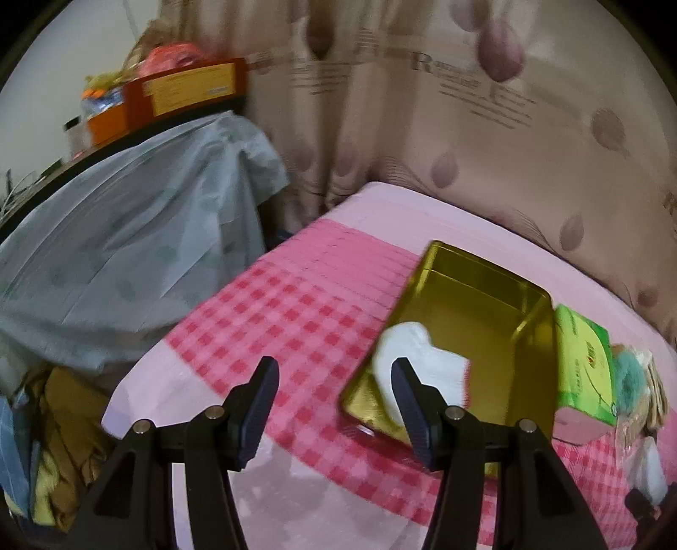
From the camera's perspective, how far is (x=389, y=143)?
0.473m

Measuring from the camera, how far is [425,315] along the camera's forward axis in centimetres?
27.1

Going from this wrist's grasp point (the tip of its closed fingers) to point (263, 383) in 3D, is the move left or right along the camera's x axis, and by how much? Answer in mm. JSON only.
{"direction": "left", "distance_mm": 27}

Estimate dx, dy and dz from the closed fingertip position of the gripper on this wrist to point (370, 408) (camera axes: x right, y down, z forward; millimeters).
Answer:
(31, 61, 65)

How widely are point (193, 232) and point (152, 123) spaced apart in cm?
30.7

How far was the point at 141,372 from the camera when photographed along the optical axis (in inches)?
8.10

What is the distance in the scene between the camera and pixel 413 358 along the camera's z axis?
193mm

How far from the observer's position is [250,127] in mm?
611

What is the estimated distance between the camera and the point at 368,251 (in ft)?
1.134

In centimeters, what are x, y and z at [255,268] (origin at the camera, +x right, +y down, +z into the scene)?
(-9.8, -2.8, 31.6)

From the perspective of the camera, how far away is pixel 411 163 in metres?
0.474

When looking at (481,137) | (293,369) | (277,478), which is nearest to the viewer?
(277,478)

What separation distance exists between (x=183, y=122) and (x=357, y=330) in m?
0.627

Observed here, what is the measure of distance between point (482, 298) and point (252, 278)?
28.6 centimetres

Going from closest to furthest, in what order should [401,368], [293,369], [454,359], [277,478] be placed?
1. [401,368]
2. [277,478]
3. [454,359]
4. [293,369]

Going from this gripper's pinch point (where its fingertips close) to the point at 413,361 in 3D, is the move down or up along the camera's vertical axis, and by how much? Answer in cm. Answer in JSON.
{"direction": "down", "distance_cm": 2.0}

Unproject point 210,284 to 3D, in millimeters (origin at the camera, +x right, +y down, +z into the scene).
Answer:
(-332, -18, 650)

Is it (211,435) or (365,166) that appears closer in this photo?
(211,435)

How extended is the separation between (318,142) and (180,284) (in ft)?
1.589

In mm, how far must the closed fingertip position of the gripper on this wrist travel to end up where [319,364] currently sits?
104

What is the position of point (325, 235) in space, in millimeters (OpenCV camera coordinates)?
(-11, -79, 369)

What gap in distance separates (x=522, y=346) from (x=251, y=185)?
2.623 feet

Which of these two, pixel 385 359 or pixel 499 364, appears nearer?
pixel 385 359

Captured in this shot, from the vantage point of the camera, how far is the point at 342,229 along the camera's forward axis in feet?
1.250

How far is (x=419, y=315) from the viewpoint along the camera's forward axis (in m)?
0.270

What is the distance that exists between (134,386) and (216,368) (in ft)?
0.322

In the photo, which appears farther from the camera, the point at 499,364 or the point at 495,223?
the point at 495,223
